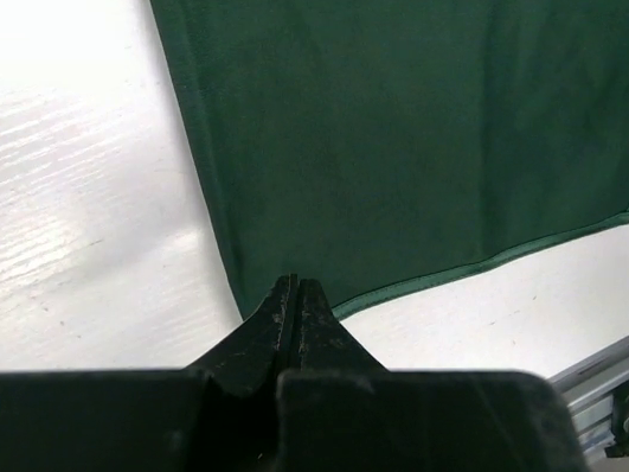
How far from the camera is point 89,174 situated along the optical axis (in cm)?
16.5

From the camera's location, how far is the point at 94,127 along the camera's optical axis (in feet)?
0.52

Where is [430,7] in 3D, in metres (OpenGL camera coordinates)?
(0.044, 0.086, -0.174)

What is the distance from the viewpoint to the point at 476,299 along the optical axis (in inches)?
10.08

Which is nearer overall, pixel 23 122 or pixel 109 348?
pixel 23 122

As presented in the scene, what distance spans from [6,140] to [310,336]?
127mm

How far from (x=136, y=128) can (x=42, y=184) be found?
0.125ft

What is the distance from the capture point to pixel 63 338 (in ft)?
0.61

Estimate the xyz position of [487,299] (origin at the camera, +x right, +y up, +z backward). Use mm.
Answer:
(97, -36, -259)

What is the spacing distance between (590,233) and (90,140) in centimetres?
26.0

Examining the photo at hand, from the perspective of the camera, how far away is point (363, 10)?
0.17 meters

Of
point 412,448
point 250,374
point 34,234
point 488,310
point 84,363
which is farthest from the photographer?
point 488,310

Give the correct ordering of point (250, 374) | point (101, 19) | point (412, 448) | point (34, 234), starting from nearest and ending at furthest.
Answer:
point (412, 448) → point (250, 374) → point (101, 19) → point (34, 234)

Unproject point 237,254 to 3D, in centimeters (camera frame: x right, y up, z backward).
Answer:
(-3.2, -0.8, -19.6)

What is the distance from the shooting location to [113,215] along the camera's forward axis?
174 millimetres

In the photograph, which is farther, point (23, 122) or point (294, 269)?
point (294, 269)

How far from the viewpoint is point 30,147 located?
155 mm

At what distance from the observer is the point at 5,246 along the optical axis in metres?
0.17

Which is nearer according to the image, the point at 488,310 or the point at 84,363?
the point at 84,363

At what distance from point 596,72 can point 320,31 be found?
0.455ft

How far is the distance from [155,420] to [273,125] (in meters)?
0.15

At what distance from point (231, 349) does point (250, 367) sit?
0.01m

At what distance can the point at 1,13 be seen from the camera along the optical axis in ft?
0.45
